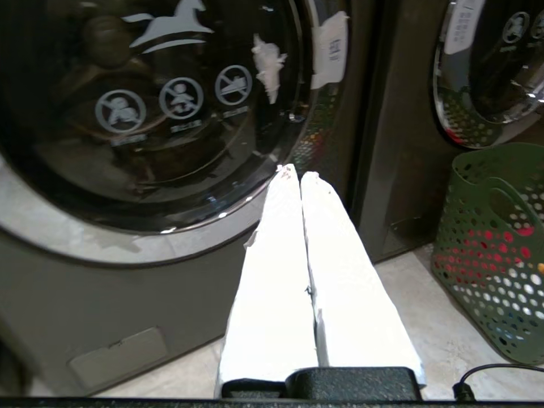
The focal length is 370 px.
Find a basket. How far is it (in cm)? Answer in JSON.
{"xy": [531, 255], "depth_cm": 64.4}
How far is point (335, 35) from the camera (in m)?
0.54
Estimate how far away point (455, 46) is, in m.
0.63
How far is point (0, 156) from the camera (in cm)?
40.6
